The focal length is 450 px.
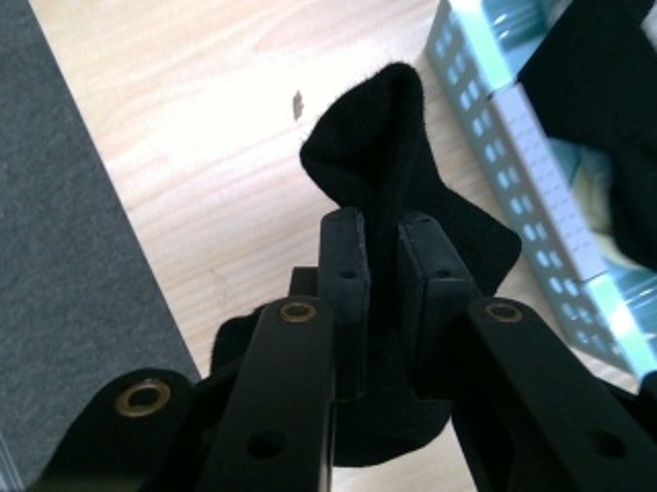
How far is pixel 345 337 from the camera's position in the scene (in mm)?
85

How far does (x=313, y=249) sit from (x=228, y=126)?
3.27 inches

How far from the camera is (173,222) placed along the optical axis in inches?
9.78

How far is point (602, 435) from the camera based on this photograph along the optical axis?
50 millimetres

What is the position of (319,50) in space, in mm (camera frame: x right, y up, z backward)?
(-5, 110, -250)

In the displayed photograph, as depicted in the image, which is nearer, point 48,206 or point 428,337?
point 428,337

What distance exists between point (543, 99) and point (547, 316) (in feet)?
0.38

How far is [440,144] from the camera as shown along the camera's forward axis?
24.8cm

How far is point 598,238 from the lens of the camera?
22.9cm

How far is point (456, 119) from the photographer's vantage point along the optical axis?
9.75 inches

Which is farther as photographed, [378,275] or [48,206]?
[48,206]

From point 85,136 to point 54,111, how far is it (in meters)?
0.08

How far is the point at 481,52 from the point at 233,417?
0.16m

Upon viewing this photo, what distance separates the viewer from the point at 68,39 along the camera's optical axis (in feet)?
0.83

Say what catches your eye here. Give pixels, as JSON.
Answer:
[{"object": "black sock", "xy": [393, 167]}]

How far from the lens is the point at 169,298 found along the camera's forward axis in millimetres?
247

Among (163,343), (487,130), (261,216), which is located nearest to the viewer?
(487,130)

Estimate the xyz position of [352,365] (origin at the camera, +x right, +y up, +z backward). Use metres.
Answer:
(0.005, -0.023, -0.085)
